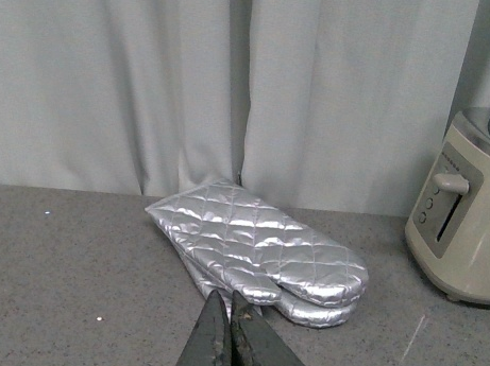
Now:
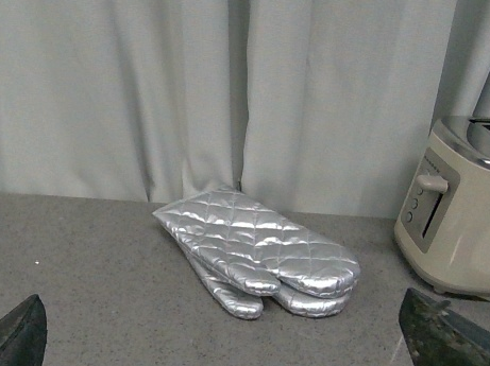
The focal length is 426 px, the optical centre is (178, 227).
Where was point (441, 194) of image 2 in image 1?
[460, 195]
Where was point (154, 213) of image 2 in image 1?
[147, 209]
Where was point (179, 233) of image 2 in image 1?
[172, 232]
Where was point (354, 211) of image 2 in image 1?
[361, 208]
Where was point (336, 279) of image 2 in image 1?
[342, 287]
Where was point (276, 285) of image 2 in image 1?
[277, 294]
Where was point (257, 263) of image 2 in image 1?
[257, 267]
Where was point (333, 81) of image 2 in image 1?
[343, 67]
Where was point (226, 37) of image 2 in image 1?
[227, 17]
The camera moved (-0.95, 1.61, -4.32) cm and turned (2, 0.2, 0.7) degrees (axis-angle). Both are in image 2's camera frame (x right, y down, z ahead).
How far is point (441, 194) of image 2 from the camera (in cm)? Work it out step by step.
Same point in image 1: (460, 195)
Lens distortion: small
Without the rotation = (460, 195) rotated by (-2, -0.2, -0.7) degrees = (457, 207)
Parallax in x = 457 - 441 = 16 px
Pixels from centre = 457 - 178 = 279 px
Depth = (focal length × move right - pixels from centre × move ahead) / parallax = (426 × (-0.95) - 279 × (-4.32)) / 16 = (-404.7 - (-1205.28)) / 16 = 800.58 / 16 = 50.0 cm
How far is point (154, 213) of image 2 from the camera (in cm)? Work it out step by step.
Same point in image 1: (147, 209)
Lens distortion: small
Without the rotation = (147, 209) rotated by (-2, -0.2, -0.7) degrees = (145, 224)
Parallax in y = 224 - 213 = 11 px
Pixels from centre = 224 - 227 = -3 px
Depth = (focal length × move down - pixels from centre × move ahead) / parallax = (426 × 1.61 - (-3) × (-4.32)) / 11 = (685.86 - 12.96) / 11 = 672.9 / 11 = 61.2 cm
